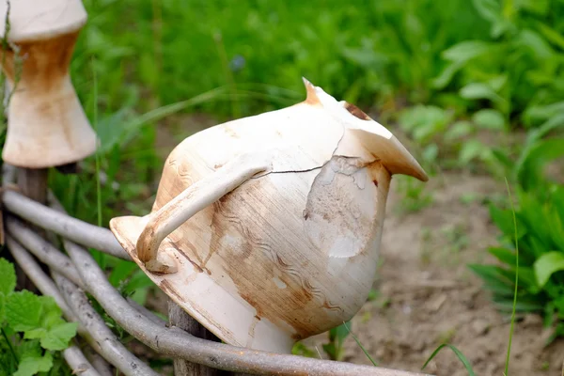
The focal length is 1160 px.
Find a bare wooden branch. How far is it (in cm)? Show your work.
Position in the image: (197, 345)
Edge pixels: (65, 246), (412, 373)
Size in the image = √((412 − 65)² + (373 − 246)²) = 370 px
Real size ≈ 29.1 cm
Depth = focal length × real size ÷ size in the image = 1160 × 29.1 ÷ 370 = 91.2 cm
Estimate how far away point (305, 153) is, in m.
0.897
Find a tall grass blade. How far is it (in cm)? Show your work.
Position in the image: (97, 158)
Edge pixels: (93, 56), (102, 267)
Size in the image = √((102 − 93)² + (267 − 56)²) = 211 px
Real size ≈ 20.8 cm
Depth = focal length × real size ÷ size in the image = 1160 × 20.8 ÷ 211 = 114.4 cm
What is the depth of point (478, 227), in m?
1.445
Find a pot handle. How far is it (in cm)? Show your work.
Position in the image: (193, 207)
Edge pixels: (138, 257), (262, 152)
Size in the image = √((262 − 138)² + (257 − 152)²) = 162 px
Real size ≈ 12.1 cm
Depth = focal length × real size ÷ size in the image = 1160 × 12.1 ÷ 162 = 86.6 cm
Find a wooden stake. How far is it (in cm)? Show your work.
Position in the image: (37, 194)
Edge pixels: (27, 289), (34, 168)
Size in the image = √((34 − 27)² + (289 − 168)²) = 121 px
Real size ≈ 12.6 cm
Depth = focal length × real size ÷ size in the image = 1160 × 12.6 ÷ 121 = 120.8 cm
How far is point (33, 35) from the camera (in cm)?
108.5
